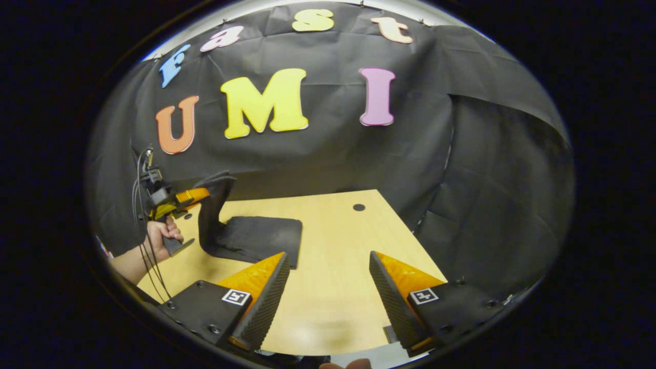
Tell me how far into the scene the jeans at (256, 236) sits, measured from the camera. 0.511 meters
Ranking the wooden table at (339, 266) and point (445, 223) by distance from the camera, which comes out farther? point (445, 223)
So how far is the jeans at (256, 236) from point (238, 139)? 0.437 meters
What is the depth value of point (286, 300)? 0.313 meters
From the camera, how far is point (238, 139)? 0.573 meters
What's the distance to point (229, 96) from the camera position? 0.472 meters
